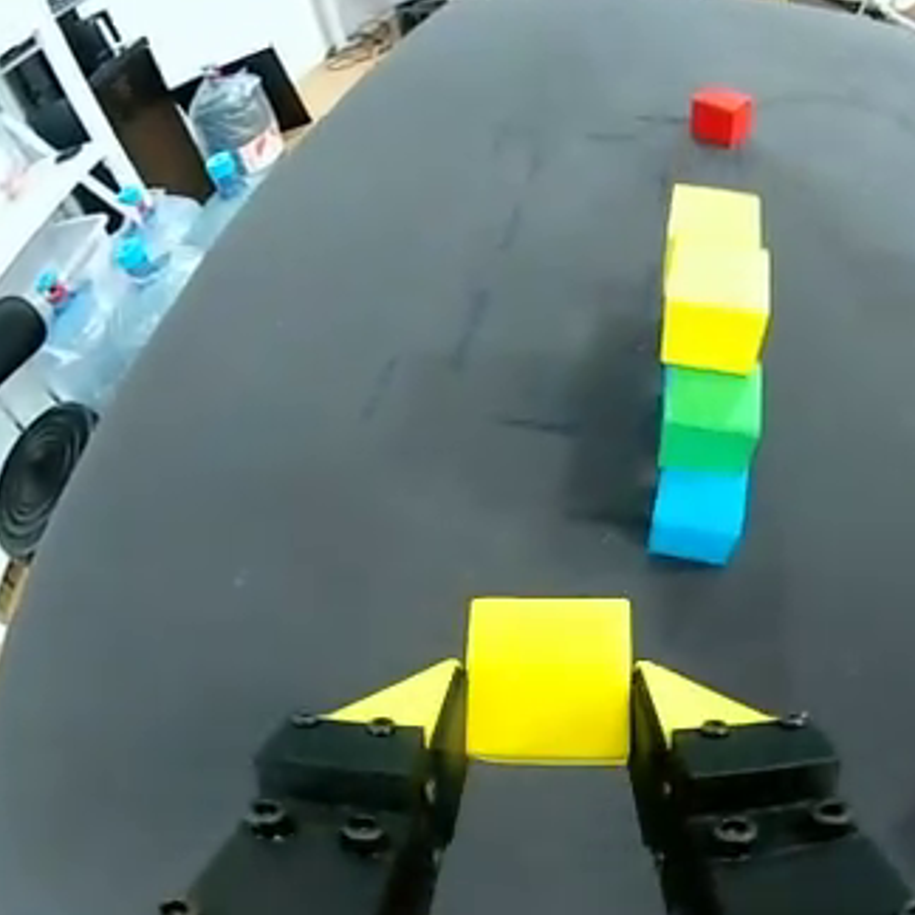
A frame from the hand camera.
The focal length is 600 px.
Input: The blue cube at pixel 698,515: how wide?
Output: 30 millimetres.
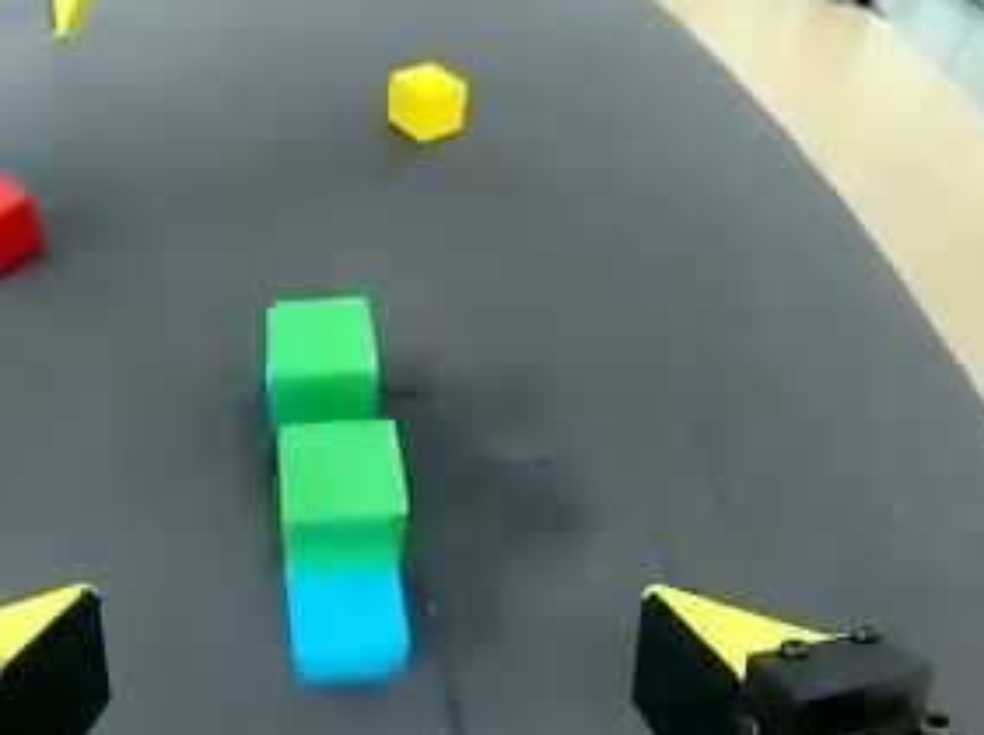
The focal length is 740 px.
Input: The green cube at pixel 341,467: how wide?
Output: 30 millimetres.
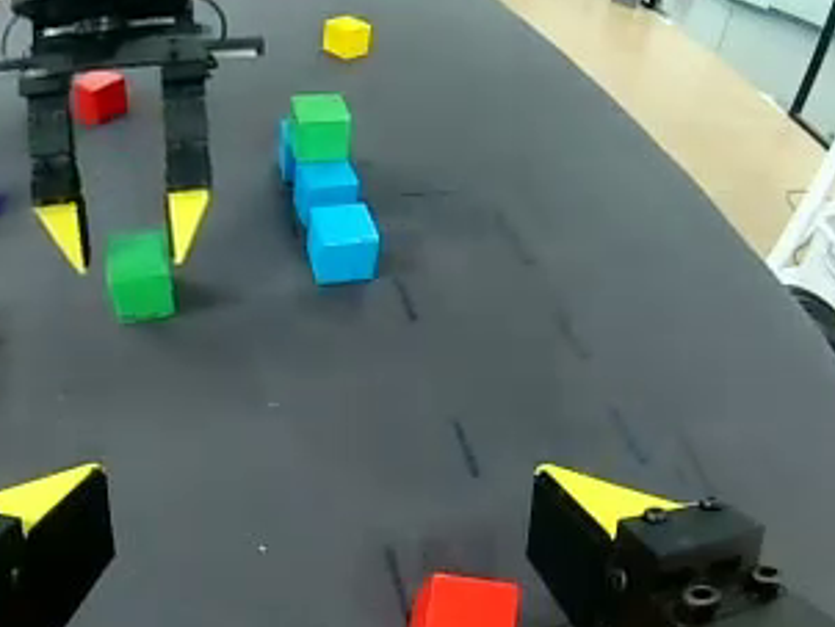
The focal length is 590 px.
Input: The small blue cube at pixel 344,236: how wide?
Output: 36 millimetres.
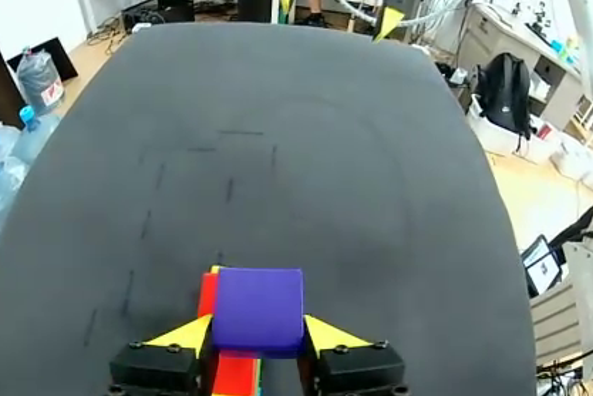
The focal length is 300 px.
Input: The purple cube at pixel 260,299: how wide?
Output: 30 millimetres.
